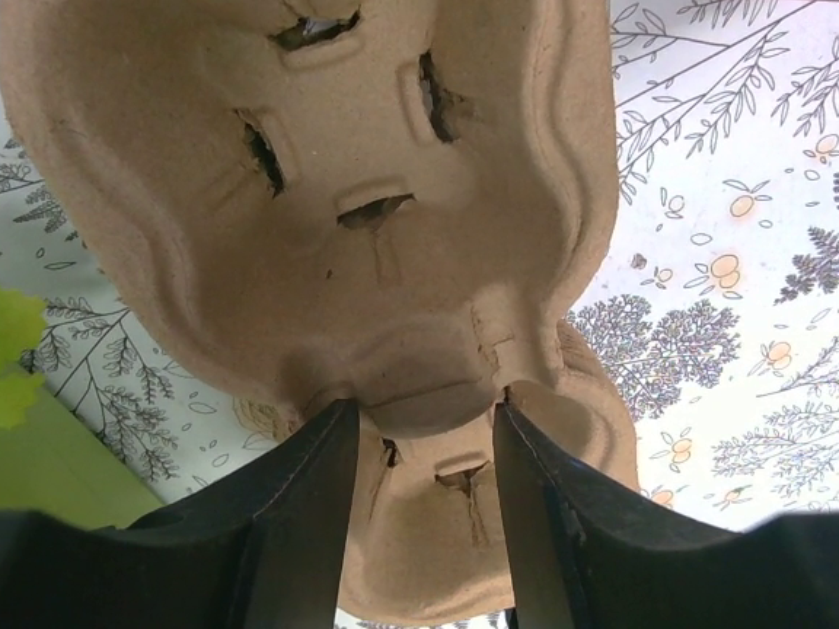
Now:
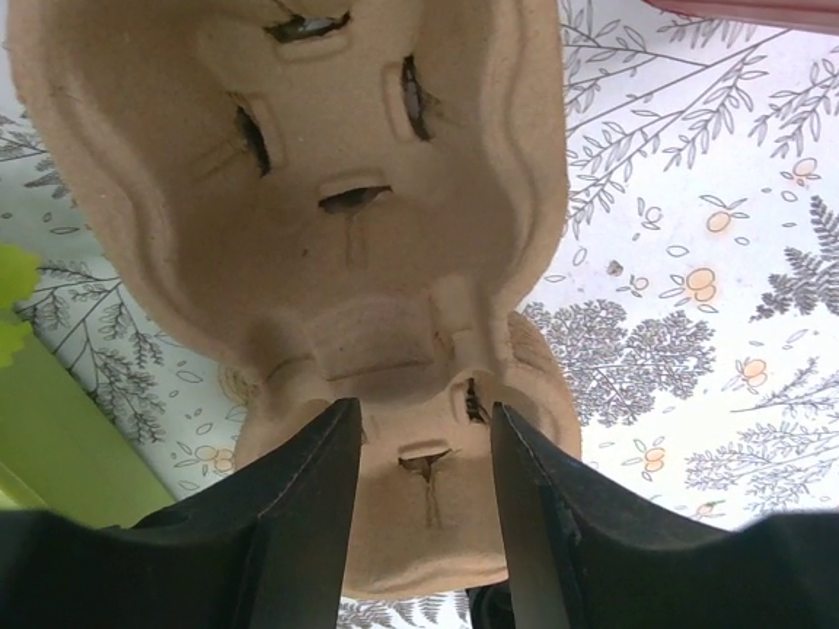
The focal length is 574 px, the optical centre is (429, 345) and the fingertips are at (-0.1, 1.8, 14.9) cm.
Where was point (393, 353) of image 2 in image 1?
[440, 373]
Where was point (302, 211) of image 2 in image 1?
[320, 229]
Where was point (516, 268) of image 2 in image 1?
[566, 271]
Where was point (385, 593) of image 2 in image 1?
[437, 618]
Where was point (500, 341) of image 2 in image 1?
[550, 349]
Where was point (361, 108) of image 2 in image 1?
[378, 113]
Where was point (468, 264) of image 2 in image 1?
[509, 271]
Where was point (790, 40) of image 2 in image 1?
[812, 12]
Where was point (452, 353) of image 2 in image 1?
[496, 365]
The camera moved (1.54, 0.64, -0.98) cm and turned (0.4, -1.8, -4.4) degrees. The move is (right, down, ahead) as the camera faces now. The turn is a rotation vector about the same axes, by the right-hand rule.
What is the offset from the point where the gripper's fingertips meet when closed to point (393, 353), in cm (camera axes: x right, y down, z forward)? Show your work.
Match in image 1: (440, 373)
Lens distortion: small
Without the rotation = (440, 373) rotated by (-0.4, 1.8, 4.4) degrees = (456, 379)
Disparity in x = 456 − 393 = 63 px
Pixels from centre = 456 − 429 = 27 px
Depth = (focal length × move right − pixels from centre × move ahead) ÷ disparity = (574 × 1.54 − 27 × (-0.98)) ÷ 63 = (883.96 − (-26.46)) ÷ 63 = 910.42 ÷ 63 = 14.5 cm
Right of the camera = (x − centre x) × depth ÷ focal length = (393 − 429) × 14.5 ÷ 574 = -0.9 cm
Down from the camera = (y − centre y) × depth ÷ focal length = (353 − 345) × 14.5 ÷ 574 = 0.2 cm
From the fingertips = (right, down, depth) − fingertips = (-0.9, 0.2, 14.5) − (-0.1, 1.8, 14.9) = (-0.8, -1.6, -0.4) cm
Between the fingers? maybe
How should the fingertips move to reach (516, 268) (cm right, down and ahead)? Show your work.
Match in image 1: (566, 271)
Lens distortion: small
Without the rotation = (566, 271) rotated by (-0.4, 1.8, 4.4) degrees = (590, 286)
Disparity in x = 590 − 516 = 74 px
Pixels from centre = 590 − 429 = 161 px
Depth = (focal length × move right − pixels from centre × move ahead) ÷ disparity = (574 × 1.54 − 161 × (-0.98)) ÷ 74 = (883.96 − (-157.78)) ÷ 74 = 1041.74 ÷ 74 = 14.1 cm
Right of the camera = (x − centre x) × depth ÷ focal length = (516 − 429) × 14.1 ÷ 574 = 2.1 cm
Down from the camera = (y − centre y) × depth ÷ focal length = (268 − 345) × 14.1 ÷ 574 = -1.9 cm
From the fingertips = (right, down, depth) − fingertips = (2.1, -1.9, 14.1) − (-0.1, 1.8, 14.9) = (2.2, -3.7, -0.8) cm
Between the fingers? no
